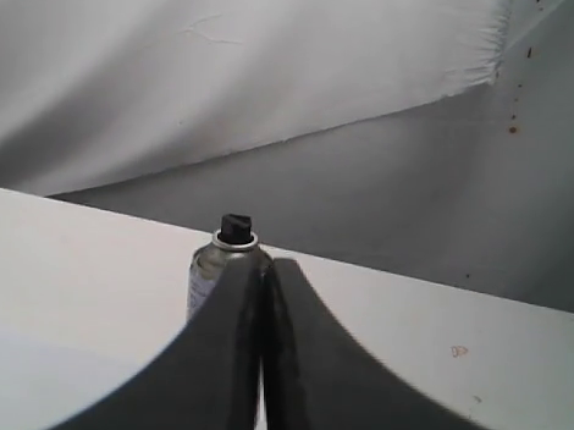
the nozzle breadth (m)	0.022
